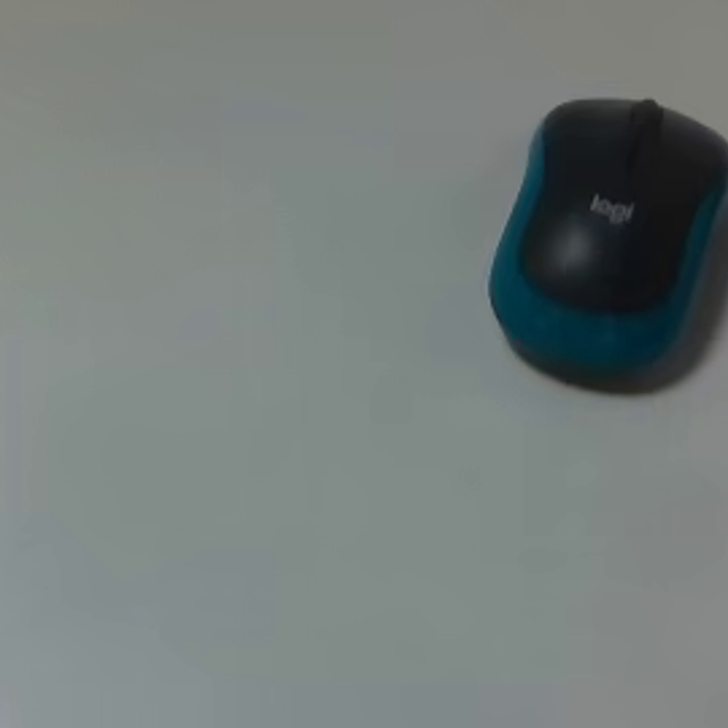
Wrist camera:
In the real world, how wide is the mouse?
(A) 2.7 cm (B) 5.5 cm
(B) 5.5 cm
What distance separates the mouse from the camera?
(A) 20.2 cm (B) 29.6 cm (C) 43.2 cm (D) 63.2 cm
(C) 43.2 cm
